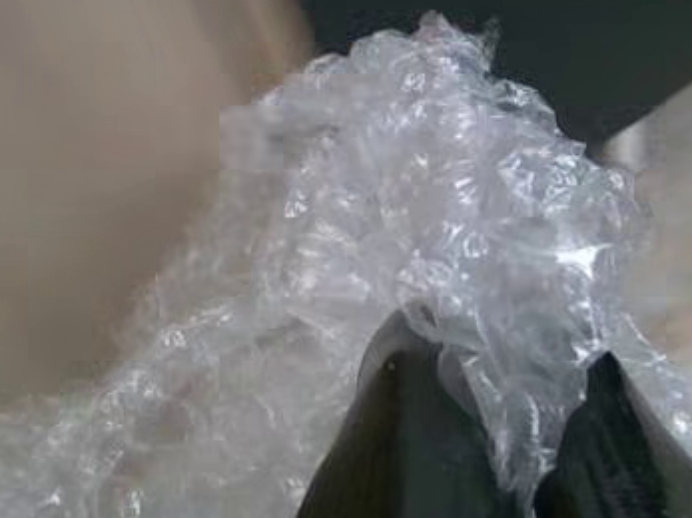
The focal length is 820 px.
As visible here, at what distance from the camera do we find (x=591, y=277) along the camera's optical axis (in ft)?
0.262

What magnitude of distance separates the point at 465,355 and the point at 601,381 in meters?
0.012

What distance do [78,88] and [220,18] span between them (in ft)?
0.144

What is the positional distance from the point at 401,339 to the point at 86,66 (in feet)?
0.572

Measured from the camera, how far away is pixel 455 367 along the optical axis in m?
0.073

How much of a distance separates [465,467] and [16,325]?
0.707 ft

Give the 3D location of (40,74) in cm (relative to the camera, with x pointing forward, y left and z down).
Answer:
(21.9, 7.9, -4.8)

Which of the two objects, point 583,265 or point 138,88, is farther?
point 138,88

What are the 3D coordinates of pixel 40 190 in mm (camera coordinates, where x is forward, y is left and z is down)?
(237, 86, -19)

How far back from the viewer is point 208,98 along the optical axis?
24.9 cm

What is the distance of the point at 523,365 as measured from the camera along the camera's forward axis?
7.2 cm

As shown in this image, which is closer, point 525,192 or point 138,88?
point 525,192

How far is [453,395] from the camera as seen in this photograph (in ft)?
0.227

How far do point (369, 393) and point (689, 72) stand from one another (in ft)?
2.433

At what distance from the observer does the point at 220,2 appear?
0.233 meters

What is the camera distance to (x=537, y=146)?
100mm

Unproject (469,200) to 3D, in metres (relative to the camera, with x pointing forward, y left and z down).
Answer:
(0.094, -0.015, -0.007)

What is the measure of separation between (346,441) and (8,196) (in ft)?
0.629

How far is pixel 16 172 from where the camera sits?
231 mm

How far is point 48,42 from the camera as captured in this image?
8.44 inches
